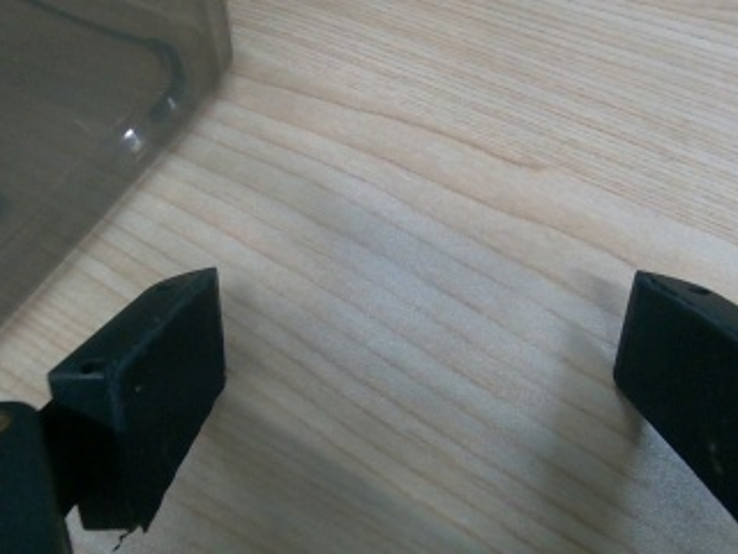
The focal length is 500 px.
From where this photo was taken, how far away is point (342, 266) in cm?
11 centimetres.

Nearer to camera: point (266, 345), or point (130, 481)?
Point (130, 481).

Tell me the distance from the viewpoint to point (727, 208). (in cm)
12 centimetres.

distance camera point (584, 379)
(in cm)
10 centimetres.

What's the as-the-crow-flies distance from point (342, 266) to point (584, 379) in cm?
6 centimetres.

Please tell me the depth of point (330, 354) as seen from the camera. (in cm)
10 centimetres.

